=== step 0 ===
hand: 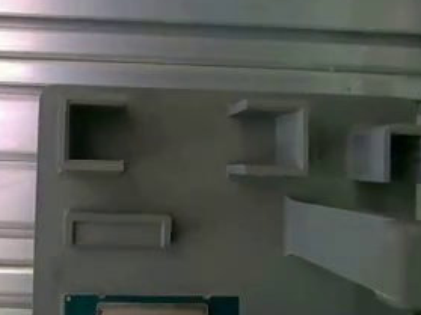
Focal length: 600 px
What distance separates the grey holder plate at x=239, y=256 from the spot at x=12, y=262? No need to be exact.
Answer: 130 mm
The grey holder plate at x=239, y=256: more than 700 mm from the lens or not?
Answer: no
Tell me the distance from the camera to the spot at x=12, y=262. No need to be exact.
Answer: 334 mm
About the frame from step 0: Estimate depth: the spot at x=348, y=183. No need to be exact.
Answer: 362 mm
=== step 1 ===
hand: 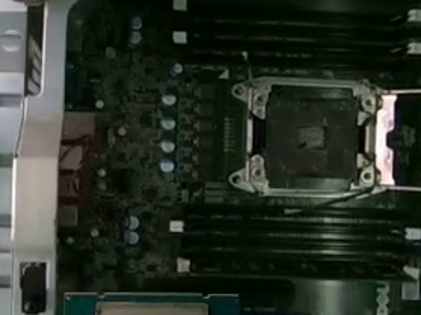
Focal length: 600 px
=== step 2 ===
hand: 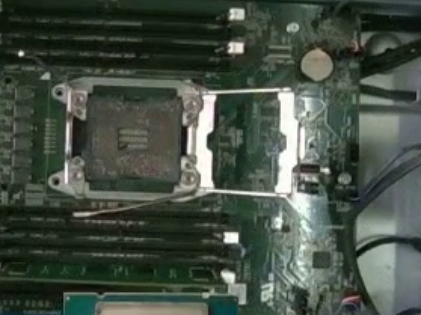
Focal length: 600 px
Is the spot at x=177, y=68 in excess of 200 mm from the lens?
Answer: yes
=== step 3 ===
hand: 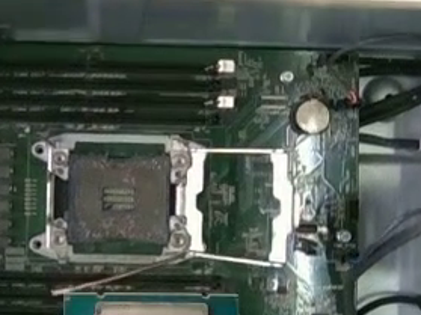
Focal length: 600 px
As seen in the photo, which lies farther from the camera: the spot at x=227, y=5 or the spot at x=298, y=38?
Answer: the spot at x=298, y=38
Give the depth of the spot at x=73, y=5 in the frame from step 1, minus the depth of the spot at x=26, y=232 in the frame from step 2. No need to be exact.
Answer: -120 mm
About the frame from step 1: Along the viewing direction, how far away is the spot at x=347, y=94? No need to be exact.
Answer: 397 mm
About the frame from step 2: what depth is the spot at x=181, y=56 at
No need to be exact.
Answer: 376 mm
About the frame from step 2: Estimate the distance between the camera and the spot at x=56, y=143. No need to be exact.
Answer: 362 mm
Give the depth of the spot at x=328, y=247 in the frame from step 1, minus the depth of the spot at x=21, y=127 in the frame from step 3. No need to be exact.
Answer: 56 mm
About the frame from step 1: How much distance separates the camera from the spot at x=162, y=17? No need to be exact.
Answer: 373 mm
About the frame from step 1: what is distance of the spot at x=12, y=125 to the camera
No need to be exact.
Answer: 381 mm
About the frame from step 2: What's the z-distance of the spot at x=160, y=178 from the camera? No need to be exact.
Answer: 372 mm
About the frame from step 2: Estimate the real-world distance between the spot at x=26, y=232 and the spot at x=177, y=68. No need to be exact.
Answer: 138 mm
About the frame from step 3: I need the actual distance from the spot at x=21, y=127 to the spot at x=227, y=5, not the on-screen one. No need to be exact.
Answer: 149 mm
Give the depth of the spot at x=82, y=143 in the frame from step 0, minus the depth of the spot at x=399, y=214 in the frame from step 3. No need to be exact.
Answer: -63 mm
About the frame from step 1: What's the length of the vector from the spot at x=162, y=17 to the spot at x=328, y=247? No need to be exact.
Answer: 179 mm
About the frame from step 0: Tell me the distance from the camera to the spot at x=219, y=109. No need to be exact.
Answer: 348 mm
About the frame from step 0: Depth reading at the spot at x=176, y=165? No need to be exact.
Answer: 343 mm
